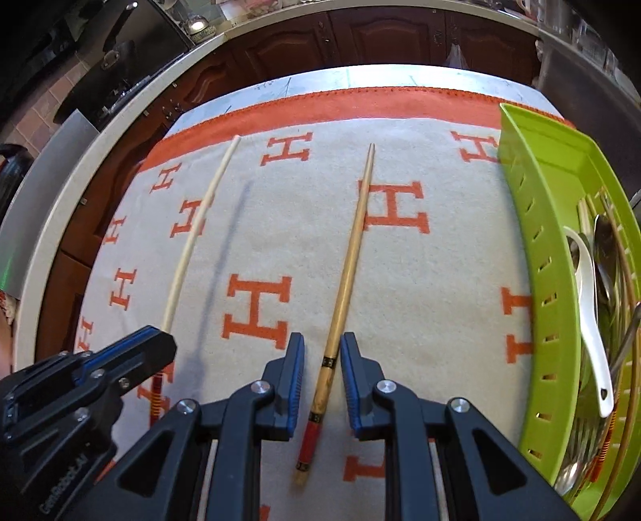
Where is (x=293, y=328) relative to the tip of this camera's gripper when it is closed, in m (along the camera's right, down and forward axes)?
(-0.017, -0.006, 0.010)

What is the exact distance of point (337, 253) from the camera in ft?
0.493

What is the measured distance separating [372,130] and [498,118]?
14.8 centimetres

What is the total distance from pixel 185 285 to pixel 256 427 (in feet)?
0.472

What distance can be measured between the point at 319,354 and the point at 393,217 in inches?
3.79

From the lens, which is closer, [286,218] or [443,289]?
[443,289]

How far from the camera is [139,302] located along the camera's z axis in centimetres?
18.0

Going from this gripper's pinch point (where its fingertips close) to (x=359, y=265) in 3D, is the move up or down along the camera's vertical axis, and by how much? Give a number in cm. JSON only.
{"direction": "up", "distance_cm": 4.3}

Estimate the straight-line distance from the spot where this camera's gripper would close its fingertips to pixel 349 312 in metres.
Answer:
0.022

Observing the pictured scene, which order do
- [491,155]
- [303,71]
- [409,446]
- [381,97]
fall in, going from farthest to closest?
1. [303,71]
2. [381,97]
3. [491,155]
4. [409,446]

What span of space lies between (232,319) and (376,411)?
111 mm

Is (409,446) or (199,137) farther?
(199,137)

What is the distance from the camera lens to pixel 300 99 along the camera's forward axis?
0.783ft

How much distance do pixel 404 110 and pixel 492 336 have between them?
21.4 centimetres

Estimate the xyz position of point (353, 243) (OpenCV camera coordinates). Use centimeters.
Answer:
(2.0, -2.0, 14.7)

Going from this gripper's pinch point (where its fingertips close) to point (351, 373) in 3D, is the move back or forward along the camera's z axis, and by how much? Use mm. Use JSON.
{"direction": "back", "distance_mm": 41}

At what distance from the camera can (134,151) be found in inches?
13.47

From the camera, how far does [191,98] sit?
45.5 cm

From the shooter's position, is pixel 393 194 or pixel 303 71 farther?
pixel 303 71

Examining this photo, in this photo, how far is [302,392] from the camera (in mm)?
124

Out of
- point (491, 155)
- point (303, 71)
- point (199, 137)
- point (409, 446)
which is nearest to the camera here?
point (409, 446)

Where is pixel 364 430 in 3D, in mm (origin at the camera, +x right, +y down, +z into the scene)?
(14, 48, 65)

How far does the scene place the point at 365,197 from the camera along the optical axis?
15.9cm

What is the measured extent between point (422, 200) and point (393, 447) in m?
0.146

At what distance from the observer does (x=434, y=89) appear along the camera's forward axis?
200 millimetres

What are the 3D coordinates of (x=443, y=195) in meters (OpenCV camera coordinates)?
(0.084, -0.055, 0.148)

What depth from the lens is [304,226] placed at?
16.4 centimetres
